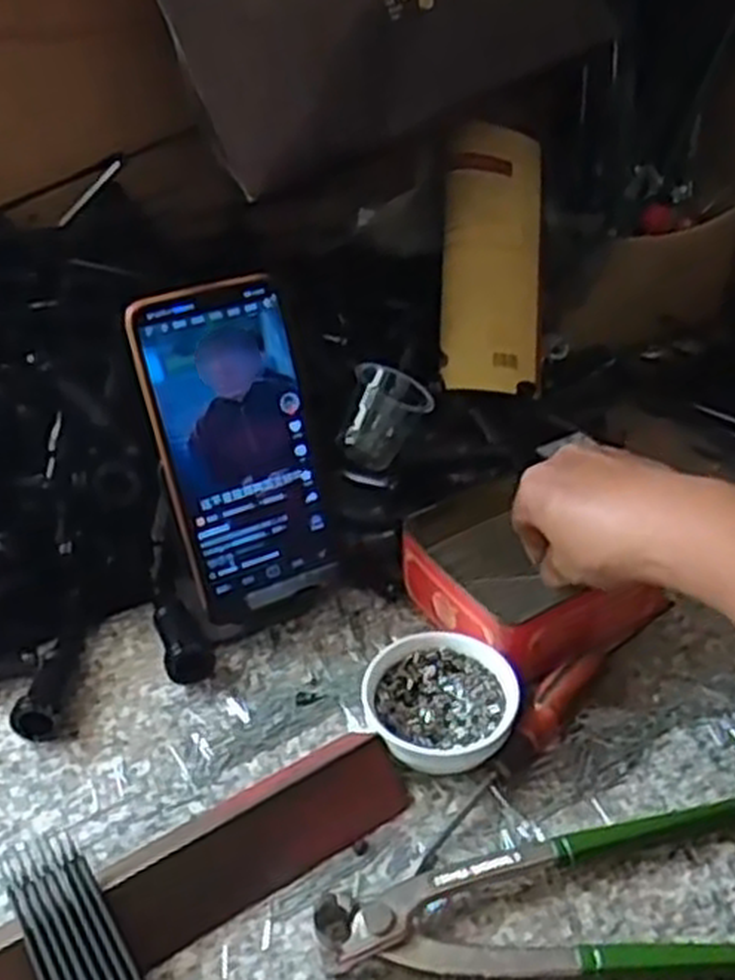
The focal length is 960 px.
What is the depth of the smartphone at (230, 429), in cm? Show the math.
Edges: (196, 285), (276, 603)
Actual size parallel to the image plane: about 16.4 cm
Apparent size = sqrt((276 - 196)^2 + (603 - 285)^2) = 328 px
Distance = focal length * actual size / apparent size = 960 * 16.4 / 328 = 48.0 cm
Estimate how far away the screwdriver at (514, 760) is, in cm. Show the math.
Edges: (575, 658), (431, 868)
Actual size parallel to the image plane: about 11.7 cm
Apparent size = sqrt((575 - 431)^2 + (868 - 658)^2) = 255 px
Distance = focal length * actual size / apparent size = 960 * 11.7 / 255 = 44.0 cm
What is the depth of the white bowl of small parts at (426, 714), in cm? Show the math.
Edges: (361, 703), (521, 703)
Actual size parallel to the image plane: about 7.6 cm
Apparent size = 521 - 361 = 160 px
Distance = focal length * actual size / apparent size = 960 * 7.6 / 160 = 45.6 cm
